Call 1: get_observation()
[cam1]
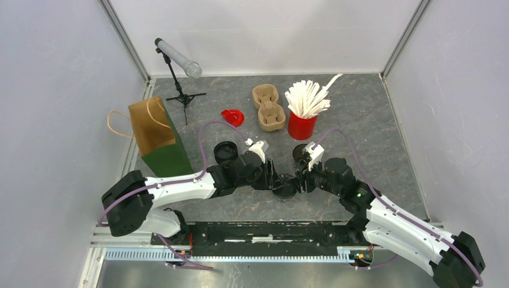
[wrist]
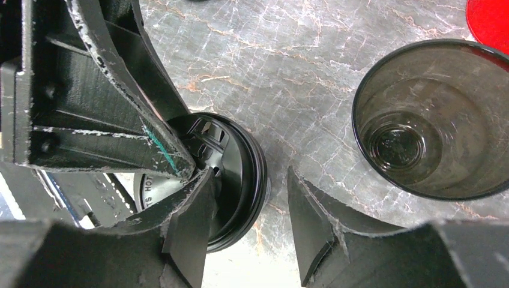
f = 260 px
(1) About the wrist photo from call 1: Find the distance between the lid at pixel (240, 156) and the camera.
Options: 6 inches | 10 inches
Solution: 6 inches
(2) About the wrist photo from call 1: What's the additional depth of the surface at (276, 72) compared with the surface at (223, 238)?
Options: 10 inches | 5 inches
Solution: 5 inches
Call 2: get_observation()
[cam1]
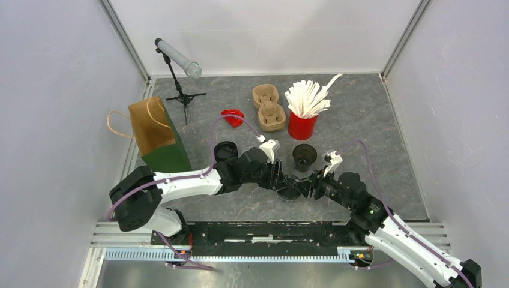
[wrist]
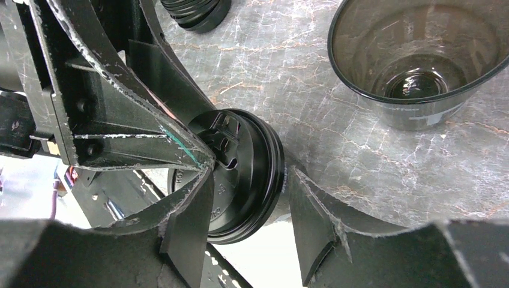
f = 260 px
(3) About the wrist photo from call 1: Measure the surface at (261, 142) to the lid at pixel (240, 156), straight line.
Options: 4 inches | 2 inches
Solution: 4 inches
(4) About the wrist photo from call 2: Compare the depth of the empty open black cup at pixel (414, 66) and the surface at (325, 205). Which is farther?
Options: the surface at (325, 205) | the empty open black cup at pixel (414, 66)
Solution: the empty open black cup at pixel (414, 66)
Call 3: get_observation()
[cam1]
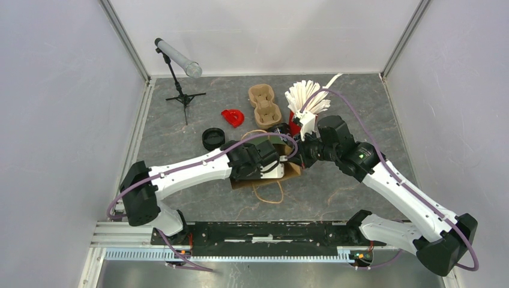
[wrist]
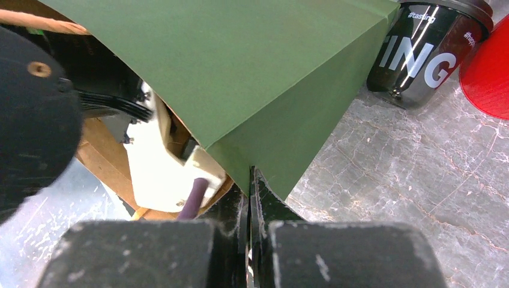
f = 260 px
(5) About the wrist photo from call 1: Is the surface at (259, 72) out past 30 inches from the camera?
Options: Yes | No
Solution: No
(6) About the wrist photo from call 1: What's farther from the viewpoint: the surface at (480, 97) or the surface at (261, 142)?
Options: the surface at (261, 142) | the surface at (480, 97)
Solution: the surface at (261, 142)
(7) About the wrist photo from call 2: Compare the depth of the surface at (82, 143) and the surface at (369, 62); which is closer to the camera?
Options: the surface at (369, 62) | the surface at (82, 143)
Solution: the surface at (82, 143)
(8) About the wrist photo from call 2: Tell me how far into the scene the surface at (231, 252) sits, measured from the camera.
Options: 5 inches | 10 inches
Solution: 10 inches
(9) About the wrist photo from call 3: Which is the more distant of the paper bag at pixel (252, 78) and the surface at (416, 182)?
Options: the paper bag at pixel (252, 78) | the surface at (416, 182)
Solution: the surface at (416, 182)
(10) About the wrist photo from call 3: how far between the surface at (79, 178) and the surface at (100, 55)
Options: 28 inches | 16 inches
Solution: 16 inches
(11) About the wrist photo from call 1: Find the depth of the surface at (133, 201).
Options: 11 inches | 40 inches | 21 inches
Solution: 11 inches
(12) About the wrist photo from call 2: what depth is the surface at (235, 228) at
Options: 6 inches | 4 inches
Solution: 6 inches
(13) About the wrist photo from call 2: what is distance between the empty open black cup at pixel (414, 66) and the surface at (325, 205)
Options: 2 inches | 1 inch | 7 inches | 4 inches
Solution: 7 inches
